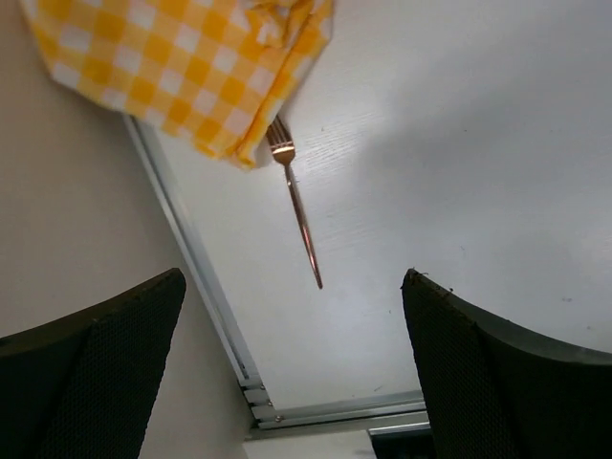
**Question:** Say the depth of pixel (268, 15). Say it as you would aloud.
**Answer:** thirty-five centimetres

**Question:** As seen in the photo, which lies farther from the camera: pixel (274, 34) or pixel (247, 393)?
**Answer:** pixel (247, 393)

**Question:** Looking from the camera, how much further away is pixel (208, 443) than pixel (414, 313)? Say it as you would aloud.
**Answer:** thirty-six centimetres

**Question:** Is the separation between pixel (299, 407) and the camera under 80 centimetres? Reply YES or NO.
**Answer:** YES

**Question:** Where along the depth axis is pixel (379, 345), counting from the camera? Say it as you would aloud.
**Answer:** forty-seven centimetres

